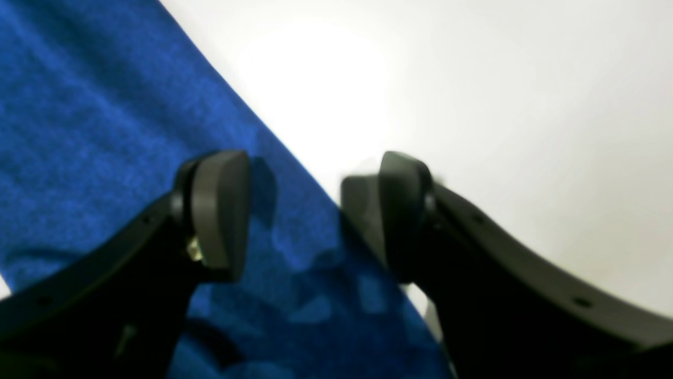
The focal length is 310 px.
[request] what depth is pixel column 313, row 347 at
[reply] 133 millimetres
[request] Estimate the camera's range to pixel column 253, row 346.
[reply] 135 millimetres
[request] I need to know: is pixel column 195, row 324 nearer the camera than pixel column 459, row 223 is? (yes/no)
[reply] no
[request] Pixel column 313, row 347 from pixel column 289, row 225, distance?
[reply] 53 millimetres
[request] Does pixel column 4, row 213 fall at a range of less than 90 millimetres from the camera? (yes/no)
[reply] no
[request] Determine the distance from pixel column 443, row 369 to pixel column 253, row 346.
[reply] 81 millimetres
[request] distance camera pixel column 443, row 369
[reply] 131 millimetres
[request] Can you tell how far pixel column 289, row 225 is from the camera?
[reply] 130 millimetres
